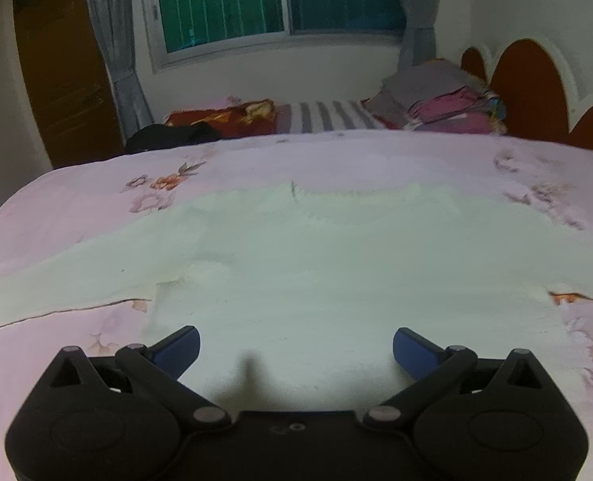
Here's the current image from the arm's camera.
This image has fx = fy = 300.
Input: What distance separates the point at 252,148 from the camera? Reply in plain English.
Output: Close to 0.47 m.
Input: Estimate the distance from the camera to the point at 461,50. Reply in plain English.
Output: 1.40 m, roughly.
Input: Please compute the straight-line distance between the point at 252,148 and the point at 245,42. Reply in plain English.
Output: The distance is about 1.49 m.
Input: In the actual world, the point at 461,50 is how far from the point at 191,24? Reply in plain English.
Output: Approximately 1.70 m.
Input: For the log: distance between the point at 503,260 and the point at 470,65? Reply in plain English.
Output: About 1.78 m apart.
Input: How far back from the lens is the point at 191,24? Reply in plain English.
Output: Estimated at 1.40 m.
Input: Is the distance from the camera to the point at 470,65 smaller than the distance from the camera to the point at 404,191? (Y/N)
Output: N
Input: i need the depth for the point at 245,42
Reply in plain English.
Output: About 1.50 m from the camera.
